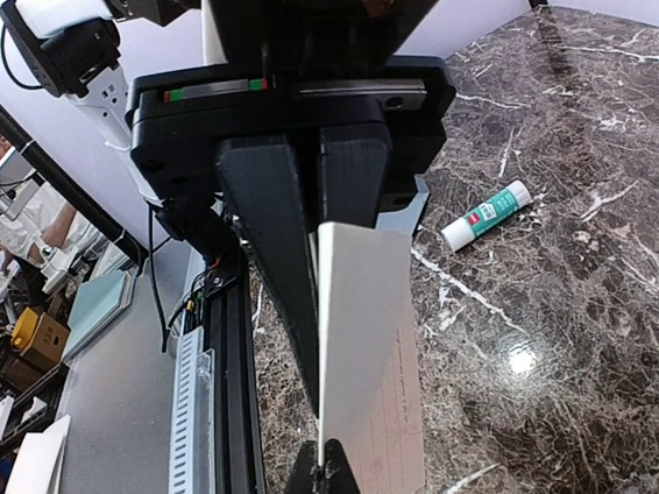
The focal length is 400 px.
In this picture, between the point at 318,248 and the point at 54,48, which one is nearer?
the point at 318,248

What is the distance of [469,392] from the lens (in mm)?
261

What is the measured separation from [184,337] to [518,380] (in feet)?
1.380

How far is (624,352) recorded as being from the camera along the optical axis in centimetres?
20.9

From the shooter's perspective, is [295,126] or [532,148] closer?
[295,126]

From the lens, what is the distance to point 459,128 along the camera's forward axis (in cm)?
48.6

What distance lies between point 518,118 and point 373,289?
1.418 feet

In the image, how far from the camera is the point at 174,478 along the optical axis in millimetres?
345

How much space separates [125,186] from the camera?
730 mm

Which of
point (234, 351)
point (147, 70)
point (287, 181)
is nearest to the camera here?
point (287, 181)

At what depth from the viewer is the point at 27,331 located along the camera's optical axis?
7.448 feet

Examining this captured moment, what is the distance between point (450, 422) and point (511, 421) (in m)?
0.044

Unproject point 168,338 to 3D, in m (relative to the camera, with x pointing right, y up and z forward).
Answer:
(-0.229, -0.130, 0.527)

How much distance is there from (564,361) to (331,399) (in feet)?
0.719

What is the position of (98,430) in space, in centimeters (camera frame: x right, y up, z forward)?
(-34.1, -27.1, 48.0)

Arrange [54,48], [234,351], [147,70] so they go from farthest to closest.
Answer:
[147,70]
[234,351]
[54,48]

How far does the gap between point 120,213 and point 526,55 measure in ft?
2.662

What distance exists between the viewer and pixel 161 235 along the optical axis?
31.98 inches

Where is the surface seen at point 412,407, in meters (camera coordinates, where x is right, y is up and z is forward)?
(0.025, -0.048, 0.113)

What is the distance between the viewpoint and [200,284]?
1.905 ft

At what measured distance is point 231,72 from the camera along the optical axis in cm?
10.3

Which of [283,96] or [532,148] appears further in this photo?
[532,148]

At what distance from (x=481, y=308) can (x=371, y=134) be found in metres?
0.239
